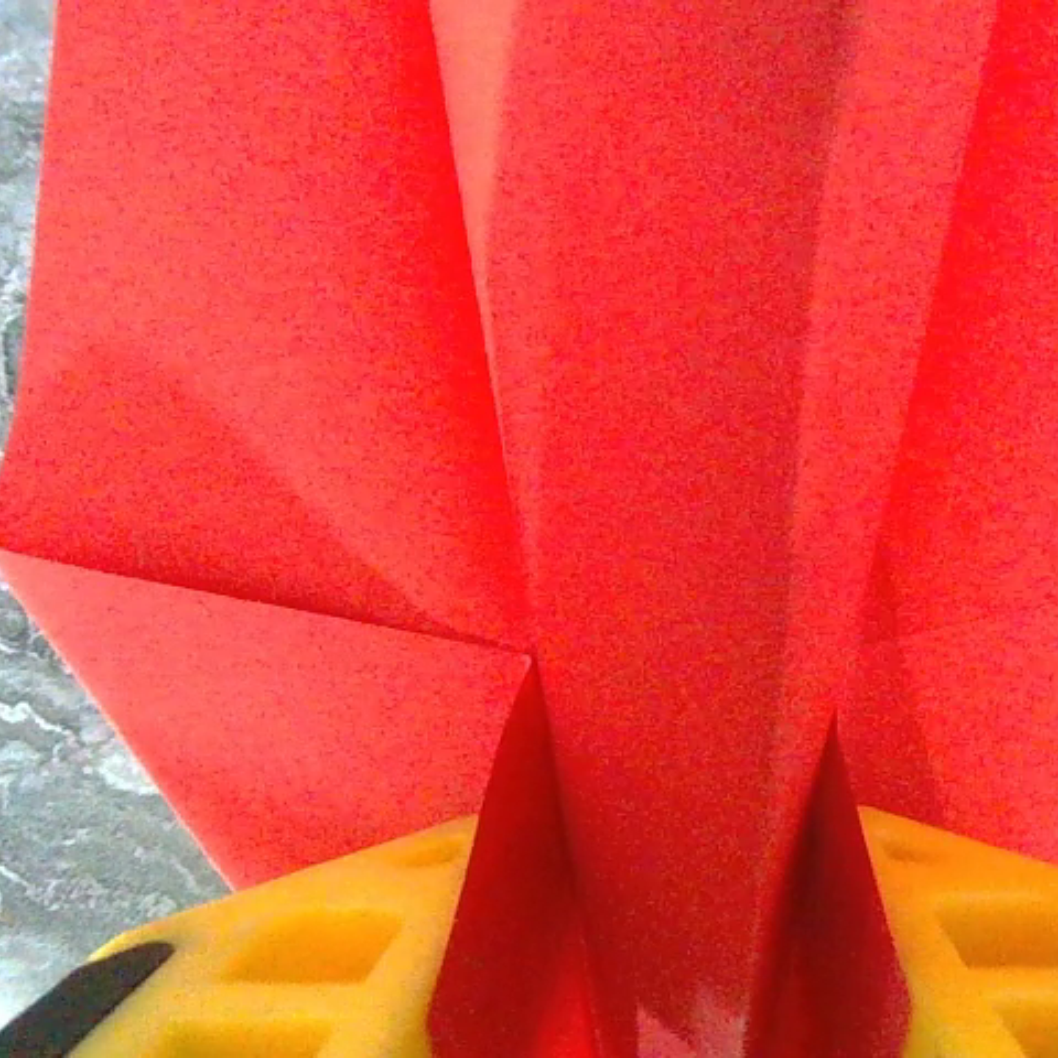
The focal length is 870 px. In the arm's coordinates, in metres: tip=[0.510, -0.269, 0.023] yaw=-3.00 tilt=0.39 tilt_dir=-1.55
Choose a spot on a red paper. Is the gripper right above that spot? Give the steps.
Red paper: pixel (867, 364)
Where the gripper would land: (666, 855)
Error right in the image ≈ 0.018 m
Error up in the image ≈ 0.050 m
Image right, in the arm's axes = (cos(yaw), sin(yaw)) = (cos(-3.00), sin(-3.00)) = (-0.990, -0.141)
Image up, in the arm's axes = (-sin(yaw), cos(yaw)) = (0.141, -0.990)
Move = error right * image right + error up * image up = 0.018 * (-0.990, -0.141) + 0.050 * (0.141, -0.990) = (-0.011, -0.052) m
Target = tip + move = (0.510, -0.269) + (-0.011, -0.052) = (0.499, -0.321) m
Distance to move = sqrt((-0.011)^2 + (-0.052)^2) = 0.053 m
Lined up (within 0.02 m)? 0.053 >= 0.02, so no
